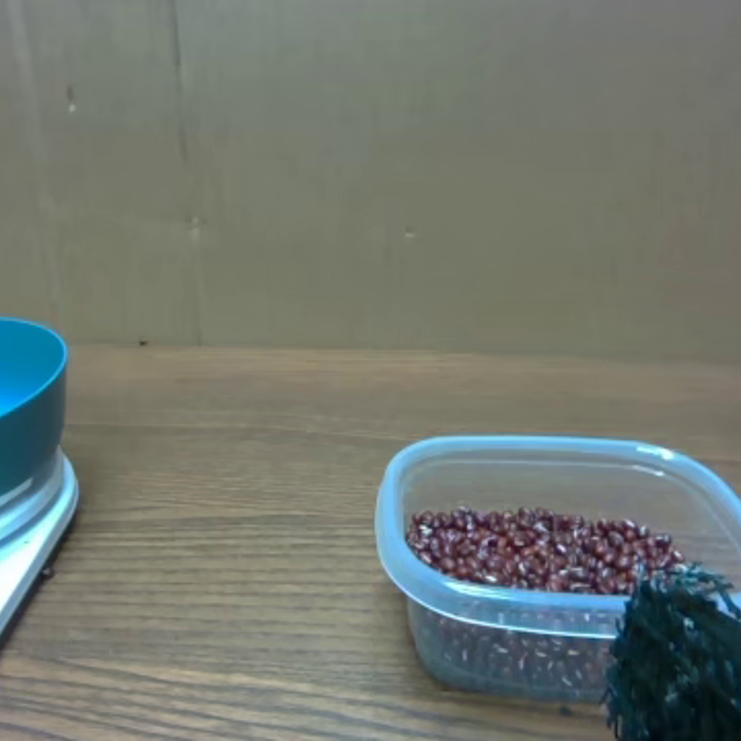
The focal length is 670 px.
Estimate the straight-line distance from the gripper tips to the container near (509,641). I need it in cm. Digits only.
19.2

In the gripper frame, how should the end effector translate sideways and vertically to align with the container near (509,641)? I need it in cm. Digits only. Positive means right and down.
[7.9, 13.0]

